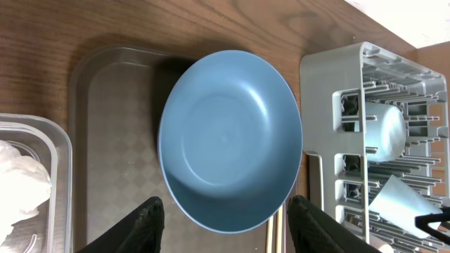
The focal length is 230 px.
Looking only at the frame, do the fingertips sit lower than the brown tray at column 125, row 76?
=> Yes
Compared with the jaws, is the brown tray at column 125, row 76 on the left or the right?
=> Left
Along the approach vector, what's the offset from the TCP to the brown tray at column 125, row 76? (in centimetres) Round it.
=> About 16cm
